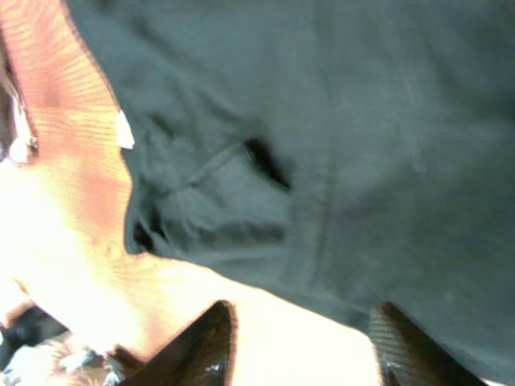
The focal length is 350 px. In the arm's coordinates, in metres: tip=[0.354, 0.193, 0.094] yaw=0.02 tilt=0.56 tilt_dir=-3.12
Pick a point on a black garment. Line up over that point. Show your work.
Black garment: at (390, 154)
Going straight down, the gripper lands at: (413, 189)
Error right in the image ≈ -0.014 m
Error up in the image ≈ 0.015 m
Image right, in the arm's axes = (cos(yaw), sin(yaw)) = (cos(0.02), sin(0.02)) = (1.000, 0.020)
Image up, in the arm's axes = (-sin(yaw), cos(yaw)) = (-0.020, 1.000)
Move = error right * image right + error up * image up = -0.014 * (1.000, 0.020) + 0.015 * (-0.020, 1.000) = (-0.014, 0.015) m
Target = tip + move = (0.354, 0.193) + (-0.014, 0.015) = (0.340, 0.208) m
Distance to move = sqrt((-0.014)^2 + 0.015^2) = 0.021 m
Already lined up (within 0.02 m)? 0.021 >= 0.02, so no
